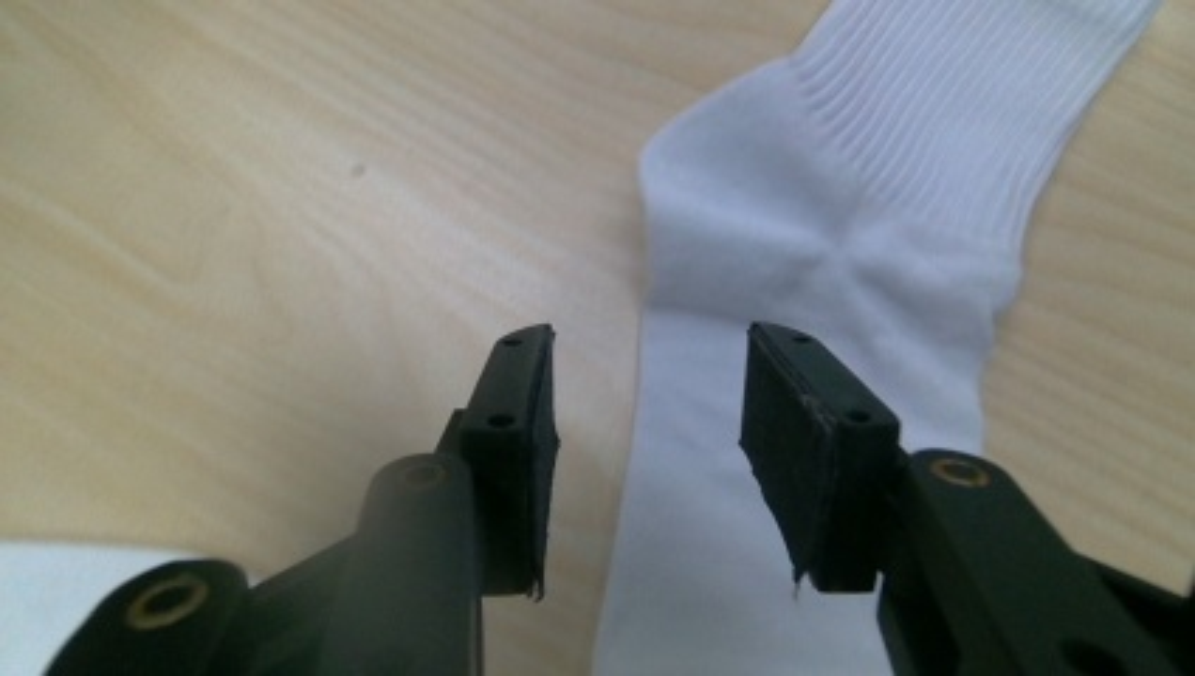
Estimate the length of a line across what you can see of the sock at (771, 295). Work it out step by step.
Actual size ~ 8.6 cm
Endpoints: (651, 248), (979, 378)
Size in pixels = sqrt((979 - 651)**2 + (378 - 248)**2) = 353 px
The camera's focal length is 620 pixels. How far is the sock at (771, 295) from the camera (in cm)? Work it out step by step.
Depth = focal length * actual size / size in pixels = 620 * 8.6 / 353 = 15.1 cm
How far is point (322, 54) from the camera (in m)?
0.167
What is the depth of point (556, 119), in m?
0.163
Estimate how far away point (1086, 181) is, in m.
0.159
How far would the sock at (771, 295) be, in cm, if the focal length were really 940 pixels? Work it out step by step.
Depth = focal length * actual size / size in pixels = 940 * 8.6 / 353 = 22.9 cm
